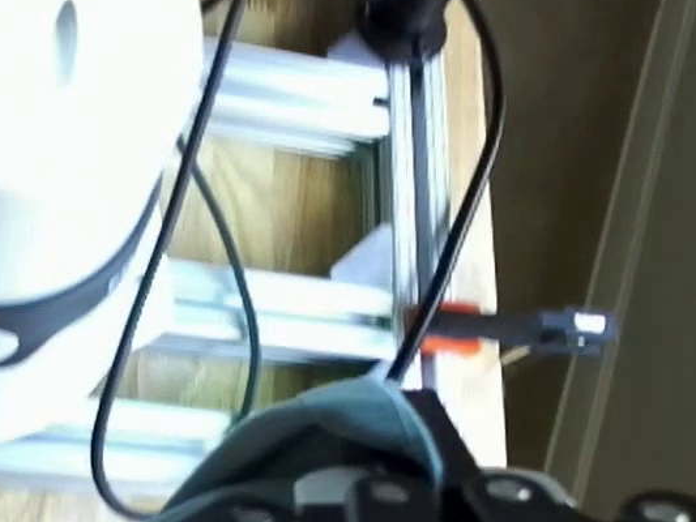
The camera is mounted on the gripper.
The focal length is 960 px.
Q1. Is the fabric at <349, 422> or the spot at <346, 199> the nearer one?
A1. the fabric at <349, 422>

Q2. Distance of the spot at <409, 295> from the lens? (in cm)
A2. about 50.9 centimetres

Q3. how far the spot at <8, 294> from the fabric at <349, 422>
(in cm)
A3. about 16.6 centimetres

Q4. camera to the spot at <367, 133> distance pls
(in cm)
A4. about 54.7 centimetres

